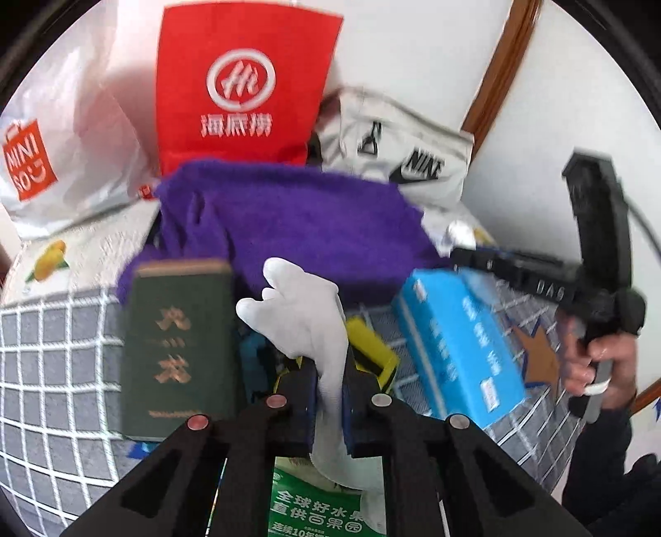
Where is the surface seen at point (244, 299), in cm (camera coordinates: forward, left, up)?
(11.5, 3.8, -0.6)

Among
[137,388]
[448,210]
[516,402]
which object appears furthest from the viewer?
[448,210]

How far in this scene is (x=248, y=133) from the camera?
289 mm

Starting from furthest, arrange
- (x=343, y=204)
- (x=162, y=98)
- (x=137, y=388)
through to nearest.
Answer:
1. (x=343, y=204)
2. (x=162, y=98)
3. (x=137, y=388)

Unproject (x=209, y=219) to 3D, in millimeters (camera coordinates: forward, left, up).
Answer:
(242, 124, 71)

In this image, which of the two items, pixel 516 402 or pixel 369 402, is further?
pixel 516 402

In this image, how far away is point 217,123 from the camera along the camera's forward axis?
262 mm

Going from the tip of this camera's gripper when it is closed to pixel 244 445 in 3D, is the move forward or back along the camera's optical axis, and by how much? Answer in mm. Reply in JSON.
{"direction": "back", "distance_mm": 75}

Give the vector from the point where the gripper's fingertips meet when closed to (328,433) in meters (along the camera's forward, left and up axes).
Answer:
(-0.034, -0.001, -0.028)

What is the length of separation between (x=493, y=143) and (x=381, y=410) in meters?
0.76

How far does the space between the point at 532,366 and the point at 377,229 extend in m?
0.32

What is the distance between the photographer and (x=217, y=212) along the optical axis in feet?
0.89

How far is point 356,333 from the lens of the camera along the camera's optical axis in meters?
0.21

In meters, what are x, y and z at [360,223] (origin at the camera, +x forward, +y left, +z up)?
(0.342, -0.047, 0.088)

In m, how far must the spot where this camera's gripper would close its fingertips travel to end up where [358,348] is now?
0.08

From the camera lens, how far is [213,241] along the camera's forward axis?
232 mm

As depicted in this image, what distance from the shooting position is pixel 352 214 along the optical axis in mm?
351

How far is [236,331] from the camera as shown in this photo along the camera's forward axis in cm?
15.4

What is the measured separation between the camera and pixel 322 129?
35.2 centimetres

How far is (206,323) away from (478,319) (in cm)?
23.2

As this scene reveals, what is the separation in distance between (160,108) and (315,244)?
27.9 centimetres

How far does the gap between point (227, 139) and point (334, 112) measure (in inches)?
7.20

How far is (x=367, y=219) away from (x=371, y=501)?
0.33 metres

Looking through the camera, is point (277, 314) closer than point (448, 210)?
Yes

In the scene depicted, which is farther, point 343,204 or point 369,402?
point 343,204

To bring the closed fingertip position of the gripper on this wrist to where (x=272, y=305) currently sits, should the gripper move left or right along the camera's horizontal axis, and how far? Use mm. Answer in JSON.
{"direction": "left", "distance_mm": 23}

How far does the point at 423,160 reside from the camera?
0.38 m
